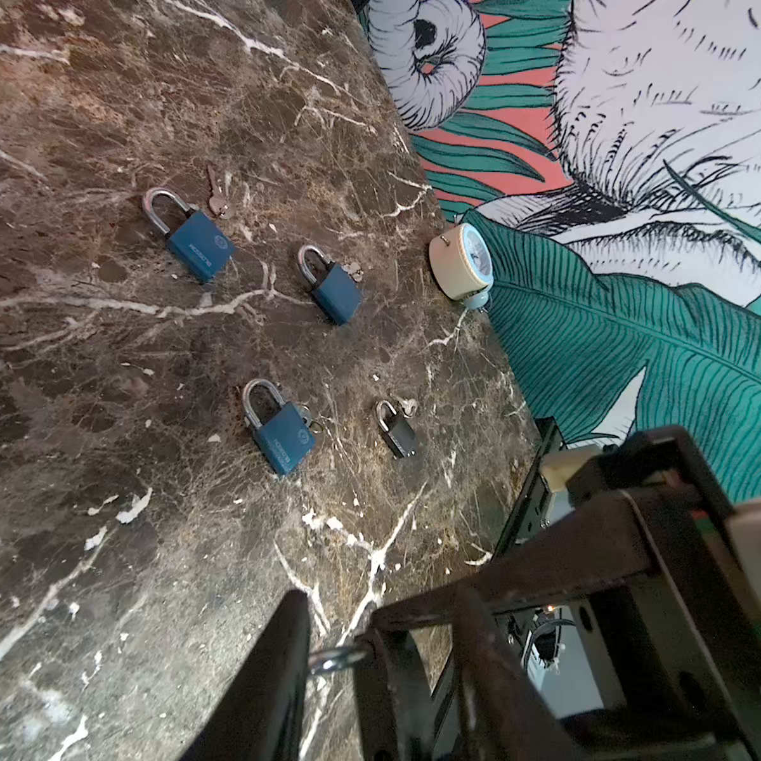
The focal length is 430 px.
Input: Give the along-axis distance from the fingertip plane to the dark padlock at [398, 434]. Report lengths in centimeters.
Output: About 26.9 cm.
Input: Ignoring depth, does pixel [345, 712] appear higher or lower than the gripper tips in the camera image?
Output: Lower.
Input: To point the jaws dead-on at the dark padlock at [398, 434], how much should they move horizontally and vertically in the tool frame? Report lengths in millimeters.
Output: Right by 25 mm; down by 144 mm.
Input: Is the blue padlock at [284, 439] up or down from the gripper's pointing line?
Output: Down.
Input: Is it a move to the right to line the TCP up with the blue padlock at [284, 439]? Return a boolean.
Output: False
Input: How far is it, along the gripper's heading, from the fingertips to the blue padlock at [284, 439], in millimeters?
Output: About 183 mm.
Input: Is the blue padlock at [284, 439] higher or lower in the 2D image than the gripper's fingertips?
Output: Higher.
